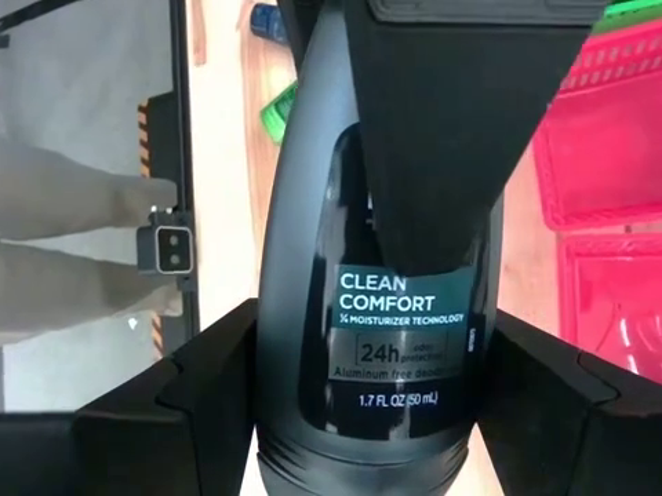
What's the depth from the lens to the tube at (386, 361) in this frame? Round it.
8 centimetres.
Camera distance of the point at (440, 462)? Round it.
8 centimetres.
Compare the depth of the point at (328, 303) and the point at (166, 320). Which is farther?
The point at (166, 320).
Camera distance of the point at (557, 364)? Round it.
7 centimetres.
